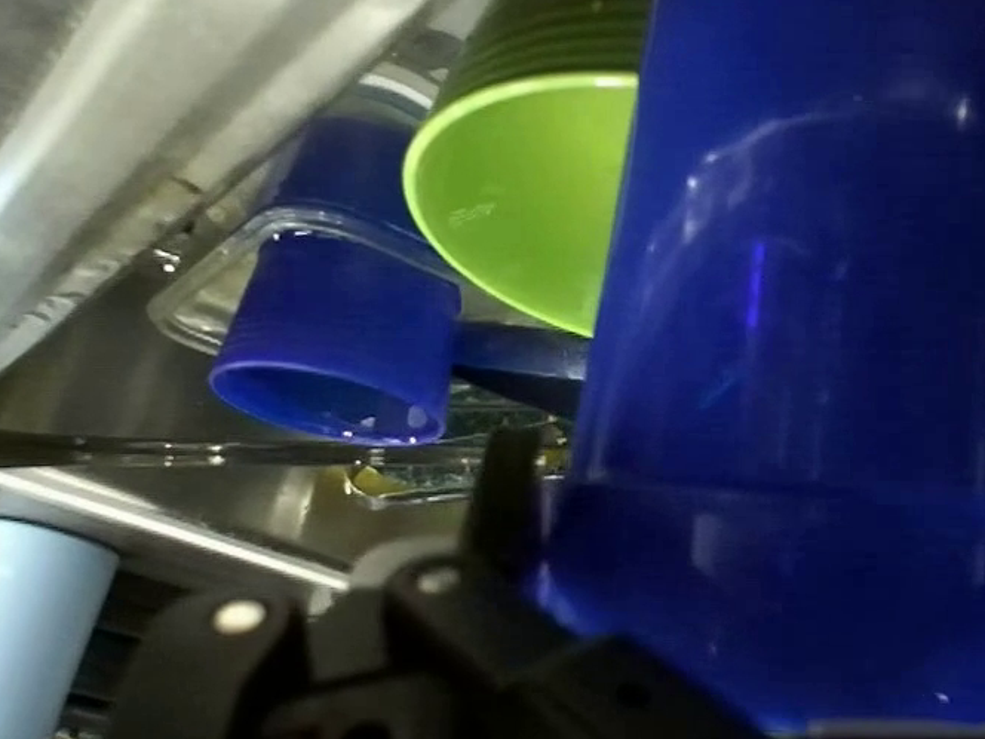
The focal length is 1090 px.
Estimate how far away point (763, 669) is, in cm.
12.5
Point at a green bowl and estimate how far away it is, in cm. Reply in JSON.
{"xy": [516, 152], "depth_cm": 28.8}
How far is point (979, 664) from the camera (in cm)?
12.5
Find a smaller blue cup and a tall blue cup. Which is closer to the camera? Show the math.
Smaller blue cup: at (333, 367), depth: about 32.7 cm
Tall blue cup: at (834, 533), depth: about 12.6 cm
Comparison: 12.6 < 32.7
Closer to the camera: tall blue cup
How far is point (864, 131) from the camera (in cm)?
13.9
